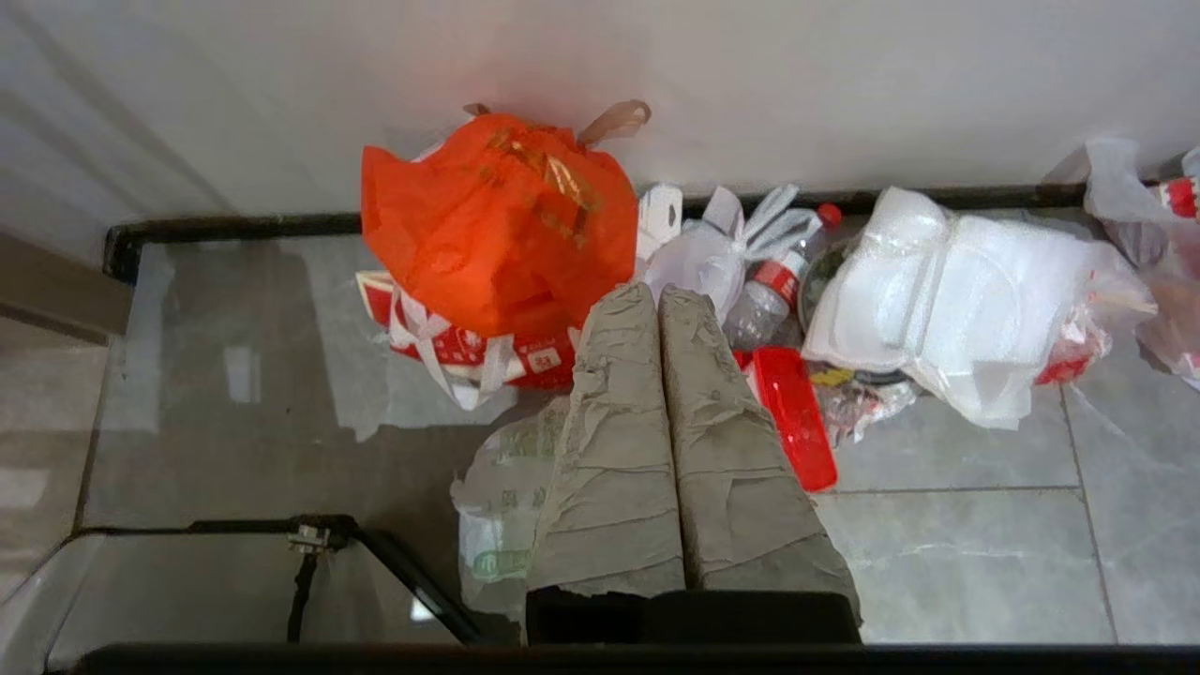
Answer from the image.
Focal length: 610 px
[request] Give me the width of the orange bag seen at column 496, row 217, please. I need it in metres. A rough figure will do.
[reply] Best guess: 0.24 m.
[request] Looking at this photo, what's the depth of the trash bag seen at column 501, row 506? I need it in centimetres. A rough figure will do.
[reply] The trash bag seen at column 501, row 506 sits about 56 cm away.
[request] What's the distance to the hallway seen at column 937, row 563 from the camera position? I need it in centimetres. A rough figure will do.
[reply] The hallway seen at column 937, row 563 sits about 69 cm away.
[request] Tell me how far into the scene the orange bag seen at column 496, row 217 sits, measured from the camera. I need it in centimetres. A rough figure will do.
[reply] Approximately 50 cm.
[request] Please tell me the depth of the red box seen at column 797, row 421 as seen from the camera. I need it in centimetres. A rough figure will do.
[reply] Approximately 68 cm.
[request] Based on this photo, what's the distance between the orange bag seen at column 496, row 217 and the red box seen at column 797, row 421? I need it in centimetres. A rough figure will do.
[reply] Just about 40 cm.
